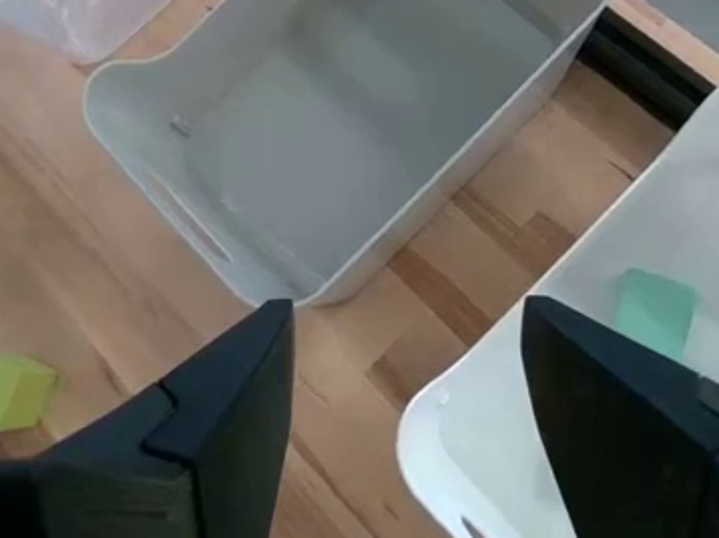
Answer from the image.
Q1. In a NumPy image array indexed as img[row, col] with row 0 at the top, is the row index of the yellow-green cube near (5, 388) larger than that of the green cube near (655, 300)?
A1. Yes

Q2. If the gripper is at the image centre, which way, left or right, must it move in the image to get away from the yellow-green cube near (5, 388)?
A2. Right

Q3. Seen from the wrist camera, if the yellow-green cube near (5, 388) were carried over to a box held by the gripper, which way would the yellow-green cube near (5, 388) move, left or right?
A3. Right

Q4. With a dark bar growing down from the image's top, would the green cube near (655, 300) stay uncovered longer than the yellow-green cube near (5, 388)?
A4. No

